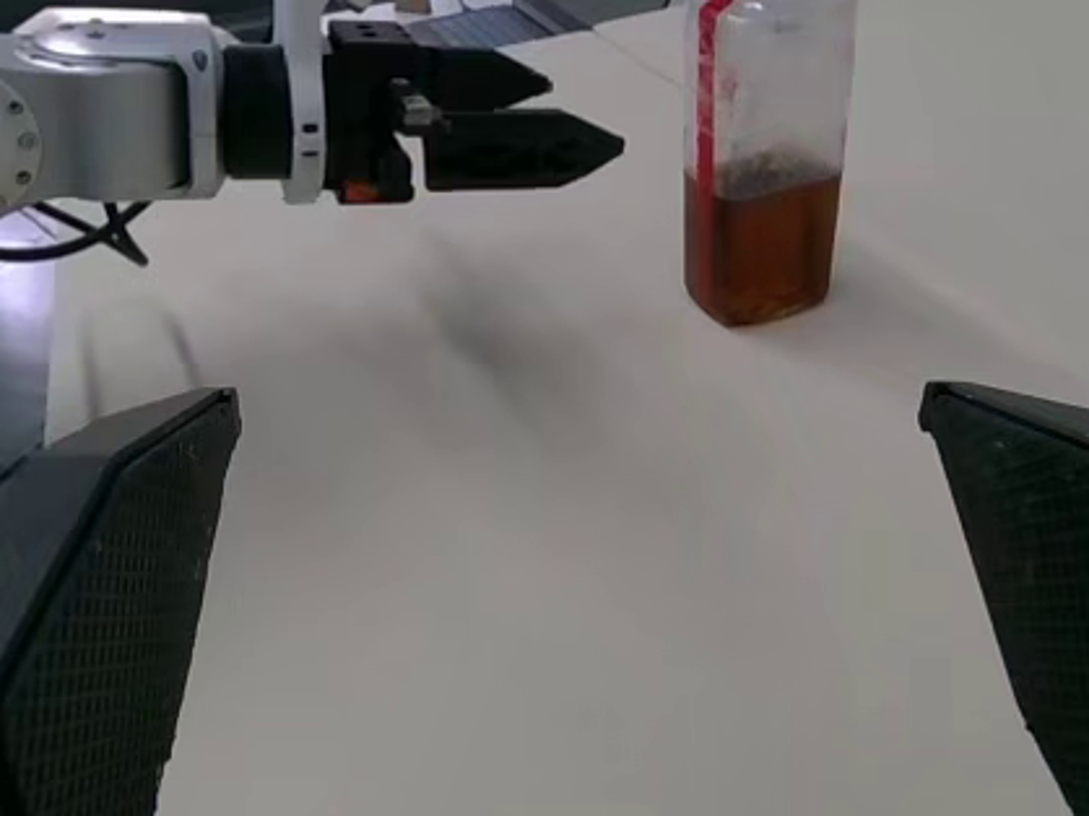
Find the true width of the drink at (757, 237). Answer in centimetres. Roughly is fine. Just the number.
6
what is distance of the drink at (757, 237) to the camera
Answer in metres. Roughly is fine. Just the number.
0.40
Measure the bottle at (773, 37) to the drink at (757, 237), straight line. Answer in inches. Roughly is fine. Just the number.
3
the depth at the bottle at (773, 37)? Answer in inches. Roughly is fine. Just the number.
14
